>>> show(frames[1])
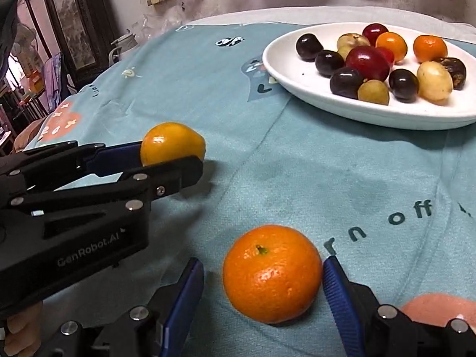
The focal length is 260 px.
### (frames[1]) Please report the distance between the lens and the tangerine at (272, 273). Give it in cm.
9.7

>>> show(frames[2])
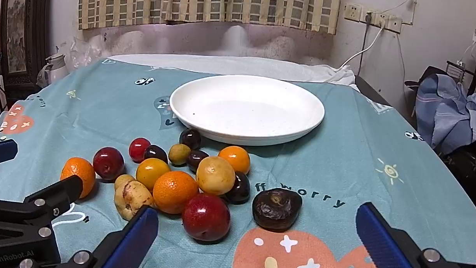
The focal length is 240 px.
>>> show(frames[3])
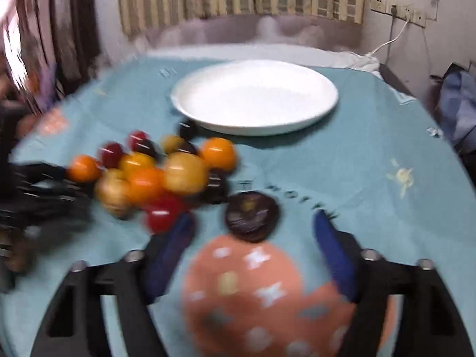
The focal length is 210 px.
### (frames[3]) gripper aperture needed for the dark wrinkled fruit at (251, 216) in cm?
4.3

